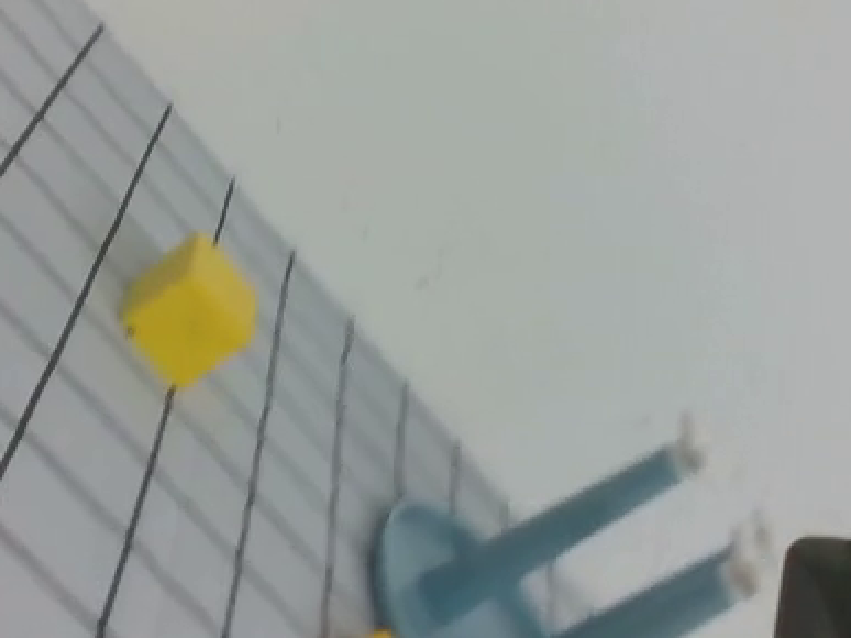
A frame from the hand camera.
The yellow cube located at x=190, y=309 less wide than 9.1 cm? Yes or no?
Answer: Yes.
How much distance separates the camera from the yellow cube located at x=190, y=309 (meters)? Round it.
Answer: The yellow cube located at x=190, y=309 sits about 0.48 m away.
